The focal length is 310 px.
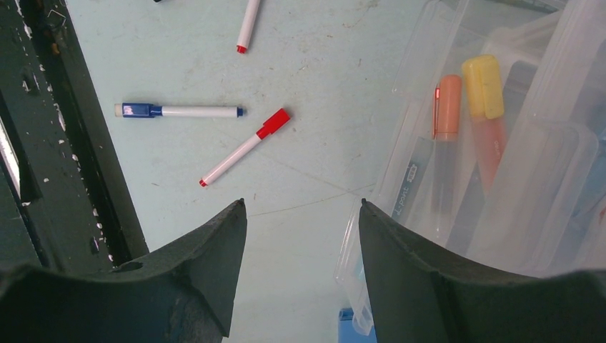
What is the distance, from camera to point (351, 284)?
237mm

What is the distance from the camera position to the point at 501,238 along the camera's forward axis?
0.18 metres

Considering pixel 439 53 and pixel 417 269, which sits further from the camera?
pixel 439 53

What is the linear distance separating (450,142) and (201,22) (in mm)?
234

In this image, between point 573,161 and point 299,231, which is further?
point 299,231

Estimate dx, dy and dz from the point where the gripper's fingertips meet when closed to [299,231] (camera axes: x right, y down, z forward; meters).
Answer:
(-0.004, 0.044, 0.166)

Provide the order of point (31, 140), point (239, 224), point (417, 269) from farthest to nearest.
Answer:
point (31, 140)
point (239, 224)
point (417, 269)

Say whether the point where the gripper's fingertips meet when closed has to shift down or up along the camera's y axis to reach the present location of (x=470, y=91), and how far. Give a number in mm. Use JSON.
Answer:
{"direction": "up", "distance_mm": 74}

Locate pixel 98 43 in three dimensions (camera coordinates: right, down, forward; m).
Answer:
(-0.183, -0.113, 0.269)

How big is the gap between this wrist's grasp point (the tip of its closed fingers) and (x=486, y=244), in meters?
0.12

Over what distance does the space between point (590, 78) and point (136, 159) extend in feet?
1.12

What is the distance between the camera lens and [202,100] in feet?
0.94

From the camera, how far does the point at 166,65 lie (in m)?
0.28

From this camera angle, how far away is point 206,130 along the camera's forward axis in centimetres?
29.0

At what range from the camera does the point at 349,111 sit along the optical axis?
0.30 m

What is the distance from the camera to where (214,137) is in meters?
0.29

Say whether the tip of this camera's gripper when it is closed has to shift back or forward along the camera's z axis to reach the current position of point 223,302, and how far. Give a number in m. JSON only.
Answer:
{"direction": "back", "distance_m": 0.044}

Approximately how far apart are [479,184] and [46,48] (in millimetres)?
384

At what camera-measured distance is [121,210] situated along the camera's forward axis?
297 mm

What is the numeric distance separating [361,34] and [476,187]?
17.2cm

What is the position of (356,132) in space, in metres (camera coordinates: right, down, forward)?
(0.051, -0.039, 0.306)

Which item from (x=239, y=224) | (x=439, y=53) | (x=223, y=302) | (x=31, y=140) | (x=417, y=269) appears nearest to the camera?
(x=417, y=269)

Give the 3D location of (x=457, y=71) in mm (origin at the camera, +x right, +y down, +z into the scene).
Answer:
(112, -74, 226)

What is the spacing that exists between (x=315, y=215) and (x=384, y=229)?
0.696ft

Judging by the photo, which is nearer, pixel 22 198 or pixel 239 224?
pixel 239 224

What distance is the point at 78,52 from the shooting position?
271 millimetres
